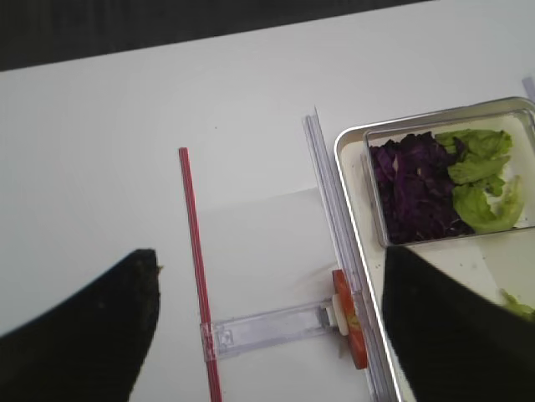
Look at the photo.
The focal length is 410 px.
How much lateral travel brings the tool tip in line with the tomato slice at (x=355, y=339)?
8.5cm right

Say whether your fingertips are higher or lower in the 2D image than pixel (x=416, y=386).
higher

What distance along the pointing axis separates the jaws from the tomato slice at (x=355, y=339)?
approximately 20.9cm

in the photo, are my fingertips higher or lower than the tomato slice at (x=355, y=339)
higher

